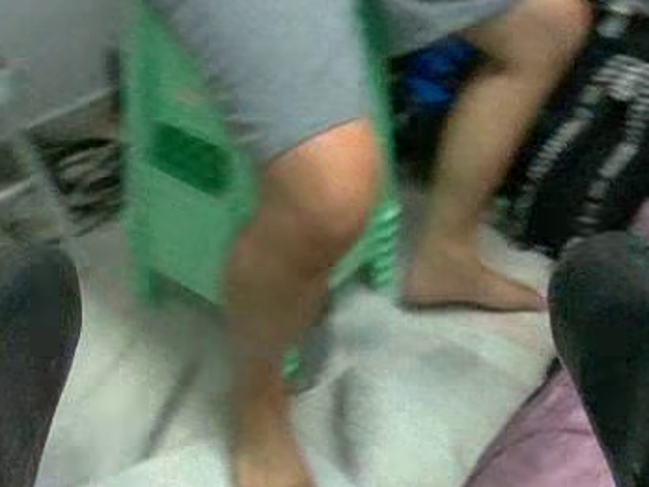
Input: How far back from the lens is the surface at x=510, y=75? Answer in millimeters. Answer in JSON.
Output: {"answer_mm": 1021}
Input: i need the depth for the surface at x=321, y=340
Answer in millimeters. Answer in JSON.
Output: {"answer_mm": 1172}
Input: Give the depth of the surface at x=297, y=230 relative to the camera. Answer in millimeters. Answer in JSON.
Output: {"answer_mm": 746}
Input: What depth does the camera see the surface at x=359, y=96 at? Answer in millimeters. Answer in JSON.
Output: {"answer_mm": 751}
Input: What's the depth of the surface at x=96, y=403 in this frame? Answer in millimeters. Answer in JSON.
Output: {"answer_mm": 1049}
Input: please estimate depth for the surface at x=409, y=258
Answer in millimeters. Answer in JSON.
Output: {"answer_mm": 1249}
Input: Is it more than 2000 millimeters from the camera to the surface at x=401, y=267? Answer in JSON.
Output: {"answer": false}
